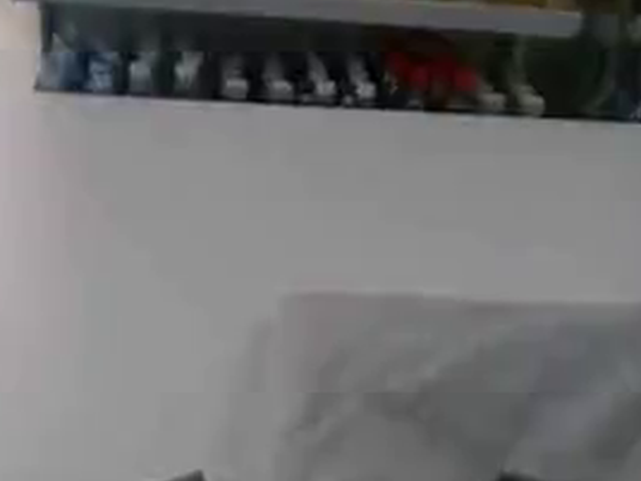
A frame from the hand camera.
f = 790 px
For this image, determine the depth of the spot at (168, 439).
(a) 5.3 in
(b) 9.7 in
(b) 9.7 in
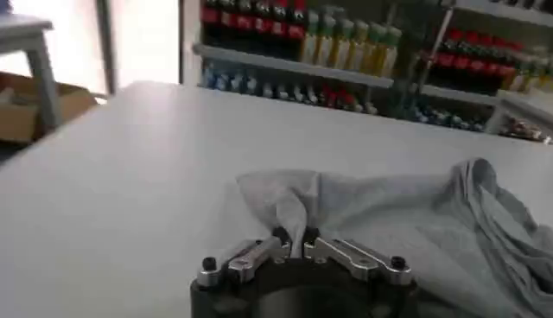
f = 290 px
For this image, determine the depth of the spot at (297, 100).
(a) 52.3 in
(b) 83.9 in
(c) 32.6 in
(a) 52.3 in
